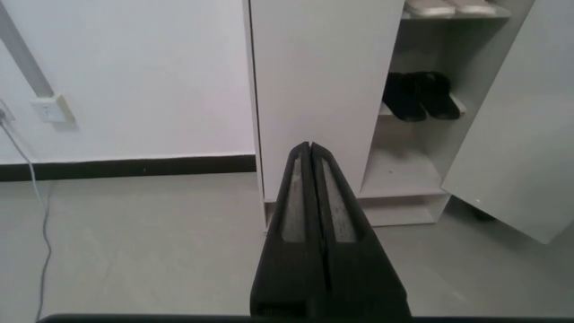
### Camera-to-spot at pixel (122, 217) range?
I'd estimate 91.3 cm.

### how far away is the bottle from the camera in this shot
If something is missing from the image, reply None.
None

### is the camera less than 35 cm away from the wall socket
(yes/no)
If something is missing from the image, reply None.
no

### Can you measure the spot at pixel (485, 292) to the spot at pixel (117, 85)?
That's roughly 114.3 cm.

